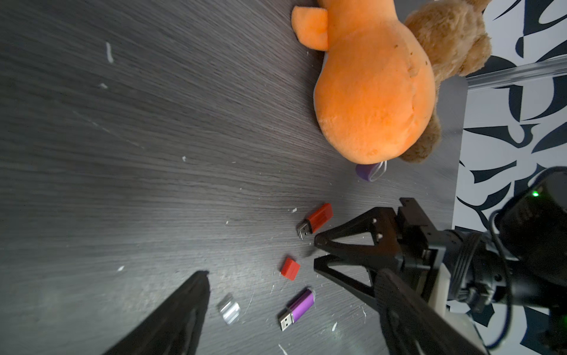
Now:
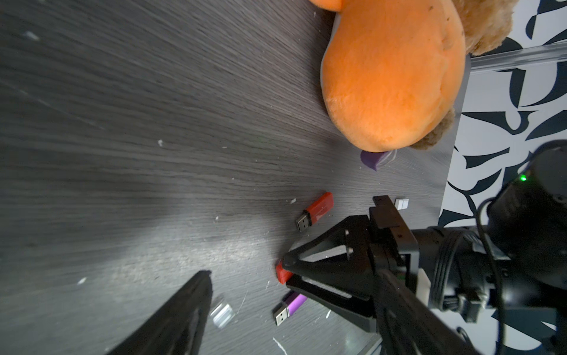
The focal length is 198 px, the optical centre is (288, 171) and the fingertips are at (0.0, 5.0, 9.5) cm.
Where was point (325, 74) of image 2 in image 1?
[317, 100]
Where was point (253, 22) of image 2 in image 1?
[257, 64]
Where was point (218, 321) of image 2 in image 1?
[227, 318]
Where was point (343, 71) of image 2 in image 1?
[331, 97]
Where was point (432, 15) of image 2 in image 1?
[397, 51]
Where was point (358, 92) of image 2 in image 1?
[344, 113]
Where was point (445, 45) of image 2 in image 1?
[411, 73]
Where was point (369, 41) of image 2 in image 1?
[350, 73]
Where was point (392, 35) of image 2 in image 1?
[367, 67]
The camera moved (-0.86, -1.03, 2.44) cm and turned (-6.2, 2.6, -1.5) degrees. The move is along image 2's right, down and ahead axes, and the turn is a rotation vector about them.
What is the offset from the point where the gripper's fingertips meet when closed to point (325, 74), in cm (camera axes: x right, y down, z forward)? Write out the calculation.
In image 1: (317, 100)
Lens distortion: small
Corrected for the turn = (317, 100) rotated by (6.2, -2.6, 1.5) degrees = (311, 76)
Parallax in x = 311 − 325 = -14 px
Pixels from centre = 311 − 288 = 23 px
Depth = (focal length × move right − pixels from centre × move ahead) ÷ parallax = (198 × (-0.86) − 23 × 2.44) ÷ (-14) = (-170.28 − 56.12) ÷ (-14) = -226.4 ÷ (-14) = 16.2 cm
Right of the camera ≈ 3.0 cm
Down from the camera ≈ -7.4 cm
From the fingertips = (right, down, depth) − fingertips = (3.0, -7.4, 16.2) − (0.0, 5.0, 9.5) = (3.0, -12.4, 6.7) cm
Between the fingers? no
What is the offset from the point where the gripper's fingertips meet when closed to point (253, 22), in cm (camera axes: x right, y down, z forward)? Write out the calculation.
In image 1: (257, 64)
Lens distortion: small
Corrected for the turn = (257, 64) rotated by (6.2, -2.6, 1.5) degrees = (249, 32)
Parallax in y = 32 − 22 = 10 px
Pixels from centre = 32 − 171 = -139 px
Depth = (focal length × move down − pixels from centre × move ahead) ÷ parallax = (198 × (-1.03) − (-139) × 2.44) ÷ 10 = (-203.94 − (-339.16)) ÷ 10 = 135.22 ÷ 10 = 13.5 cm
Right of the camera ≈ -2.4 cm
Down from the camera ≈ -9.5 cm
From the fingertips = (right, down, depth) − fingertips = (-2.4, -9.5, 13.5) − (0.0, 5.0, 9.5) = (-2.4, -14.5, 4.0) cm
Between the fingers? no
